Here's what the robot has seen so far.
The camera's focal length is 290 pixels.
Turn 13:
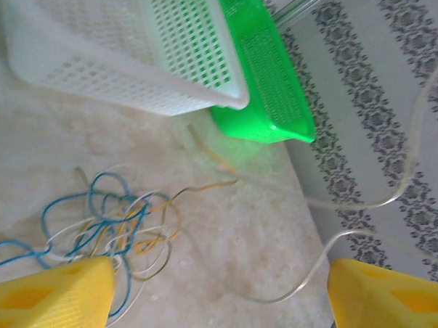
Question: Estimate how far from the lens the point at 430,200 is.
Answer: 60.0 cm

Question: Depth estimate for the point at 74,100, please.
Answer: 28.6 cm

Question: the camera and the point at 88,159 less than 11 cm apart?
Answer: no

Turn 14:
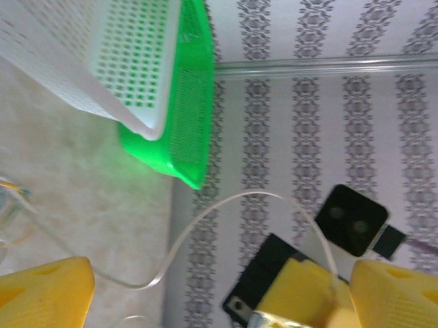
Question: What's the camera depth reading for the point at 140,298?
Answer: 54.3 cm

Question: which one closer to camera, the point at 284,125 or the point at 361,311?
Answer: the point at 361,311

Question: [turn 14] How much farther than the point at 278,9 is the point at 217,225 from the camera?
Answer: 12.8 cm

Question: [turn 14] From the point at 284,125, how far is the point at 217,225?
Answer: 32.7 cm

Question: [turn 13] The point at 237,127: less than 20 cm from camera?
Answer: no

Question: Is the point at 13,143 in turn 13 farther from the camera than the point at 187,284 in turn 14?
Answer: no

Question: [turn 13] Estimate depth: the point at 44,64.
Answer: 21.8 cm

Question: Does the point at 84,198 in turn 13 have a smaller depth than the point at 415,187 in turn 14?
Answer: yes

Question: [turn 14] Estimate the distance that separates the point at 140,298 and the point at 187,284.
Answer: 20.7 cm

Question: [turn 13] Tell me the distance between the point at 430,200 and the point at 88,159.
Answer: 66.6 cm

